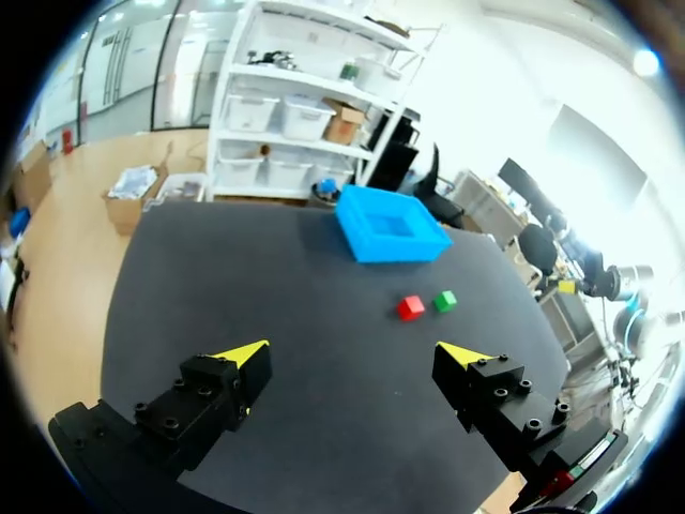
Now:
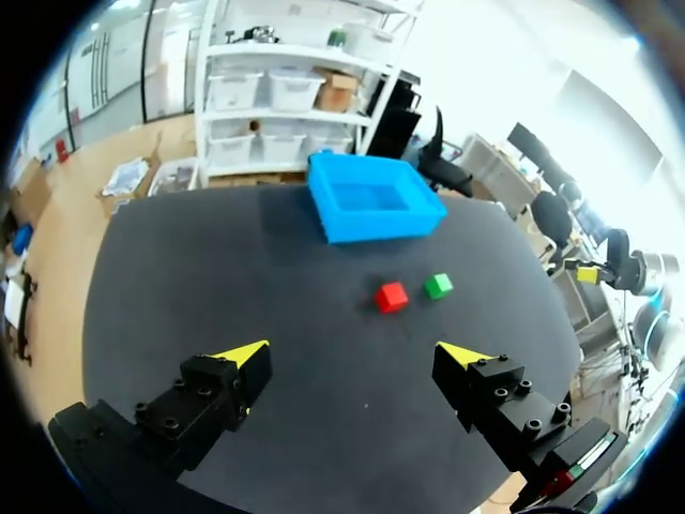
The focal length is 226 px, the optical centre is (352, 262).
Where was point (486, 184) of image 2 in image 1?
[475, 219]
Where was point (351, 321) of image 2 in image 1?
[380, 326]
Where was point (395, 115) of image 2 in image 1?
[394, 149]
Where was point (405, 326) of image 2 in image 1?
[421, 331]
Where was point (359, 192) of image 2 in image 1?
[376, 221]
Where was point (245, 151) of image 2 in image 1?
[252, 174]
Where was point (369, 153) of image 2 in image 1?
[369, 186]
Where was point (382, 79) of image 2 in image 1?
[386, 115]
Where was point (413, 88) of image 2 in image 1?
[413, 124]
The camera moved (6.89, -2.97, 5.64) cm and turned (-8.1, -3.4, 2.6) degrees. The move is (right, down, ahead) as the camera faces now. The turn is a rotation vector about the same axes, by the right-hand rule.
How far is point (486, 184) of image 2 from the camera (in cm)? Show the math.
Match in image 1: (475, 219)
Lens distortion: too large to triangulate
Estimated depth ≈ 259.6 cm
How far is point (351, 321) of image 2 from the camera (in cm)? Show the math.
Match in image 1: (380, 326)
Lens distortion: small
Corrected for the turn = (380, 326) rotated by (8.1, 3.4, -2.6) degrees = (395, 291)
Shift in x = 395 - 351 = 44 px
Pixels from centre = 395 - 352 = 43 px
Depth = (focal length · move right - pixels from centre · move ahead) / shift = (226 · 6.89 - 43 · 5.64) / 44 = (1557.14 - 242.52) / 44 = 1314.62 / 44 = 29.9 cm
